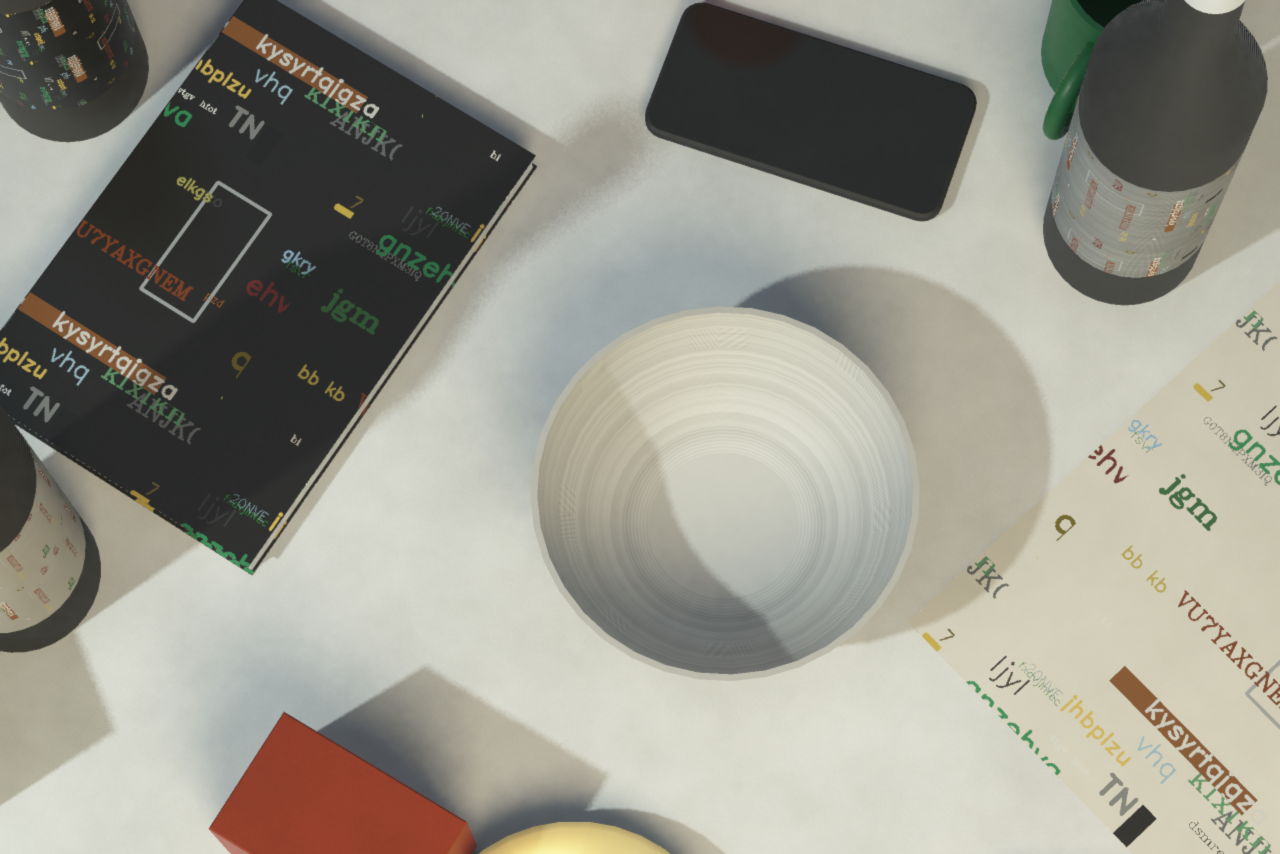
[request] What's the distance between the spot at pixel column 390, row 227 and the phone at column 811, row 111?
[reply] Around 0.7 ft.
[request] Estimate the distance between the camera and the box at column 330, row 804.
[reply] Around 4.5 ft.
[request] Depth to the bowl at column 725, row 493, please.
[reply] Around 4.8 ft.
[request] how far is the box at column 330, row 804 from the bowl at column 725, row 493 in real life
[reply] Around 0.8 ft.
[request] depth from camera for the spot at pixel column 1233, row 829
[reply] Around 4.7 ft.
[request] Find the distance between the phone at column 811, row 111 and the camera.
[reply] Around 5.0 ft.
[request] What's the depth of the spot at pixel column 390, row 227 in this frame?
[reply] Around 4.9 ft.
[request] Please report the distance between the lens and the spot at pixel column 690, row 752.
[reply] Around 4.7 ft.
